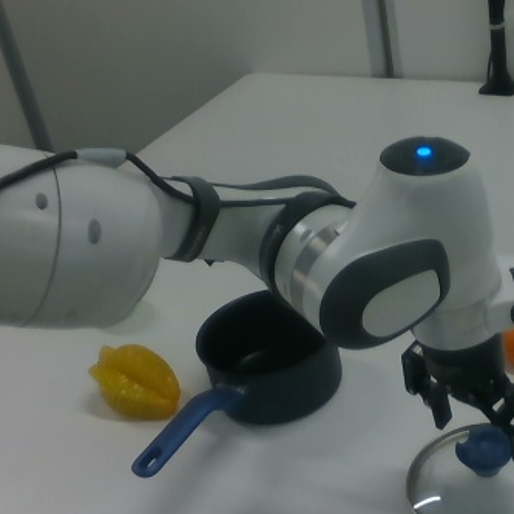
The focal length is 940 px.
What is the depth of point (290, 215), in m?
0.749
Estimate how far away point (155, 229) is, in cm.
58.8
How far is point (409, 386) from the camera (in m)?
0.940
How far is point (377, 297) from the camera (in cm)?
69.3
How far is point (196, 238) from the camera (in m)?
0.728
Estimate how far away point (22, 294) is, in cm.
54.0
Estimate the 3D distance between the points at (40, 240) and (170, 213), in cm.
16.6
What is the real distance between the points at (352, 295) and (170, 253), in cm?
14.8
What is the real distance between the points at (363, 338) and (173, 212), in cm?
17.1
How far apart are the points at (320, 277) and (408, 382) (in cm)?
27.0
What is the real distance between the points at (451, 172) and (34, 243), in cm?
31.1
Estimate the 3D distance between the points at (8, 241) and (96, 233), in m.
0.050
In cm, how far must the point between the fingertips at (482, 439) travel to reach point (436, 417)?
5.1
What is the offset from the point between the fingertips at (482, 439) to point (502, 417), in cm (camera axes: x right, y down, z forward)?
1.0, -3.2, -7.0
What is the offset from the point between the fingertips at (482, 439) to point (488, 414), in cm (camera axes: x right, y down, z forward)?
-0.3, -3.4, -6.9
